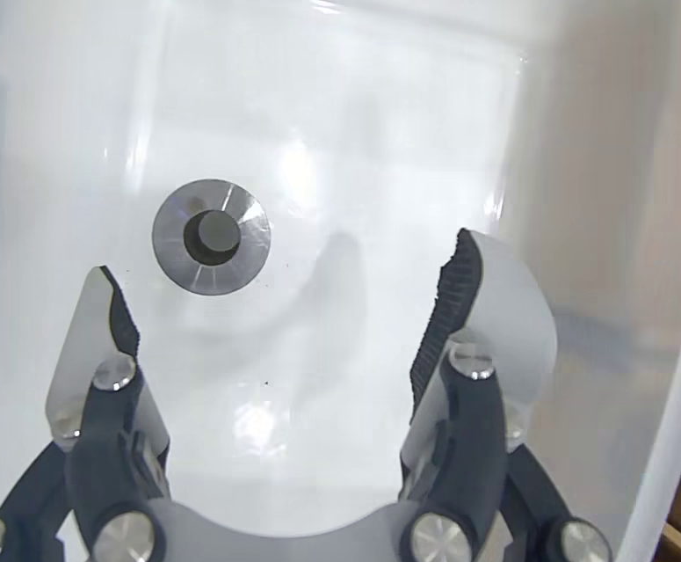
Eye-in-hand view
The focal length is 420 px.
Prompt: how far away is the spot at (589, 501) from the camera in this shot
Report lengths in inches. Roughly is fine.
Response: I'd estimate 6 inches.

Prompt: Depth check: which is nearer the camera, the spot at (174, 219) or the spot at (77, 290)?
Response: The closer one is the spot at (174, 219).

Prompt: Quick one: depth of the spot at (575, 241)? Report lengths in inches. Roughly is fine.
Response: Looks like 6 inches.

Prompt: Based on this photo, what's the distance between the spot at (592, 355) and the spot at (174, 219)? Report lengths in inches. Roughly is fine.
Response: Estimated: 6 inches.

